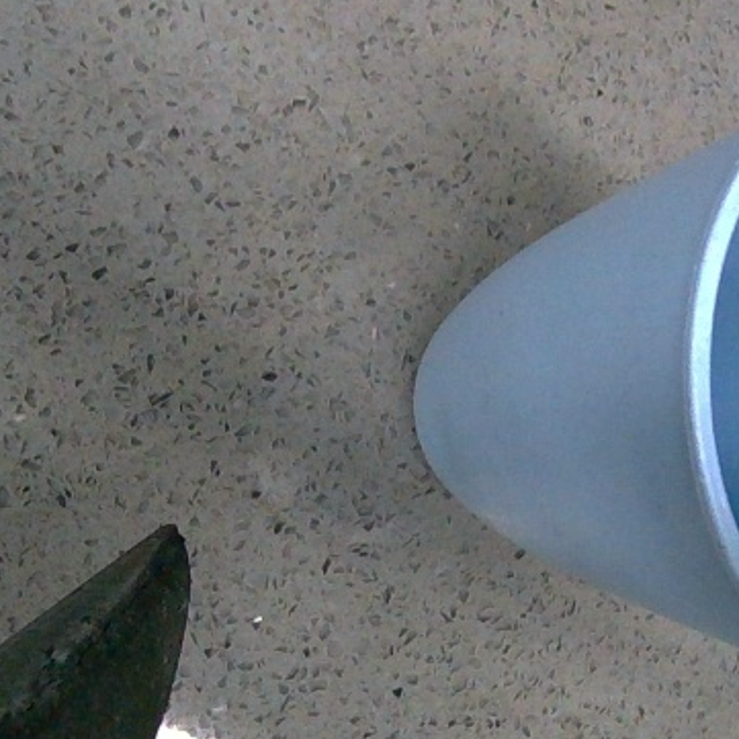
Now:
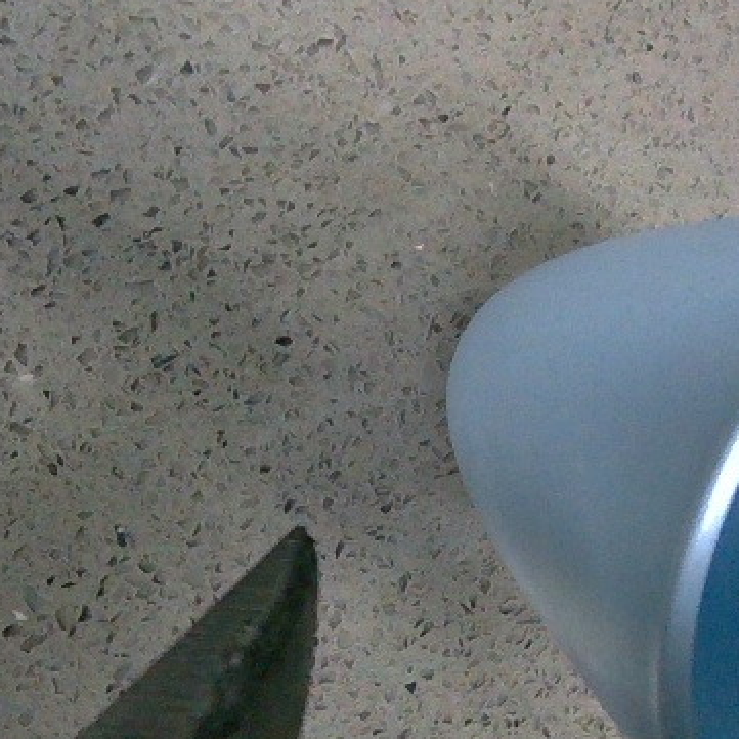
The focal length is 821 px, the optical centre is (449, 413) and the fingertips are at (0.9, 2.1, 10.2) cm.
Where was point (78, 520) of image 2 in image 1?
[86, 547]
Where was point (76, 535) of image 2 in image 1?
[84, 561]
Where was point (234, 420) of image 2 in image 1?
[226, 450]
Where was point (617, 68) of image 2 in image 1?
[569, 113]
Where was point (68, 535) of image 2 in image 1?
[77, 561]
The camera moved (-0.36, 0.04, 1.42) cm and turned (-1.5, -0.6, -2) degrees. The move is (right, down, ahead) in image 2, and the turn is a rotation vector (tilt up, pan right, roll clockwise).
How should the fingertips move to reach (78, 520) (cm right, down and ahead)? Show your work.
In image 1: (86, 547)
Lens distortion: small
Corrected for the turn = (86, 547) rotated by (1.5, 0.6, 2) degrees = (94, 512)
Parallax in x = 94 - 78 = 16 px
Pixels from centre = 94 - 449 = -355 px
Depth = (focal length · move right - pixels from centre · move ahead) / parallax = (821 · (-0.36) - (-355) · 1.42) / 16 = (-295.56 - (-504.1)) / 16 = 208.54 / 16 = 13.0 cm
Right of the camera = (x - centre x) · depth / focal length = (78 - 449) · 13.0 / 821 = -5.9 cm
Down from the camera = (y - centre y) · depth / focal length = (520 - 413) · 13.0 / 821 = 1.7 cm
Offset = (right, down, depth) - fingertips = (-5.9, 1.7, 13.0) - (0.9, 2.1, 10.2) = (-6.8, -0.4, 2.8) cm
Between the fingers? no
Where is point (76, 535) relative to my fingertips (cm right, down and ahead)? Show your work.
In image 1: (84, 561)
Lens distortion: small
Corrected for the turn = (84, 561) rotated by (1.5, 0.6, 2) degrees = (91, 526)
Parallax in x = 91 - 76 = 15 px
Pixels from centre = 91 - 449 = -358 px
Depth = (focal length · move right - pixels from centre · move ahead) / parallax = (821 · (-0.36) - (-358) · 1.42) / 15 = (-295.56 - (-508.36)) / 15 = 212.8 / 15 = 14.2 cm
Right of the camera = (x - centre x) · depth / focal length = (76 - 449) · 14.2 / 821 = -6.5 cm
Down from the camera = (y - centre y) · depth / focal length = (535 - 413) · 14.2 / 821 = 2.1 cm
Offset = (right, down, depth) - fingertips = (-6.5, 2.1, 14.2) - (0.9, 2.1, 10.2) = (-7.4, 0.0, 4.0) cm
Between the fingers? no
